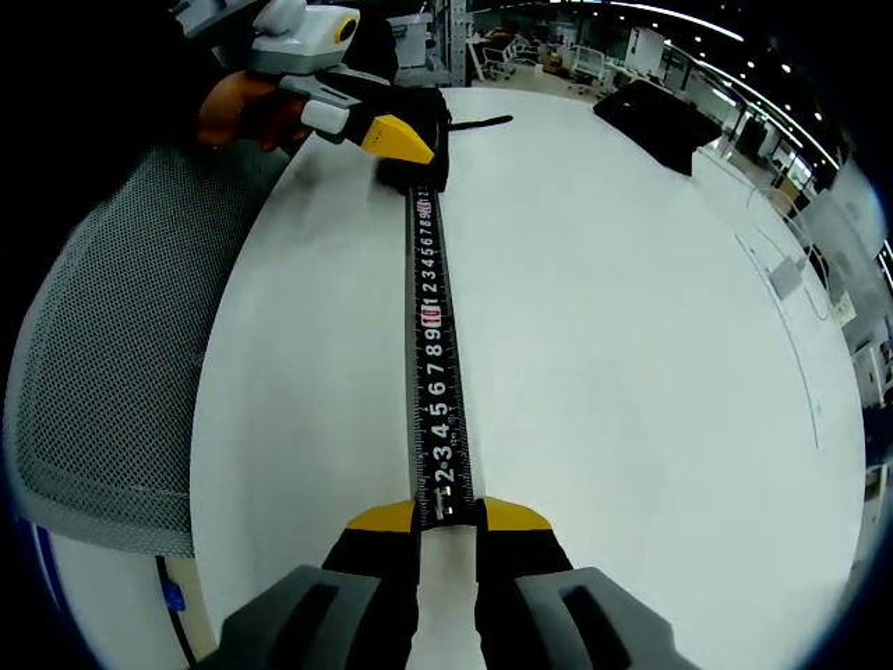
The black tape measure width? 21 millimetres
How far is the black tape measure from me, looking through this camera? 107 millimetres
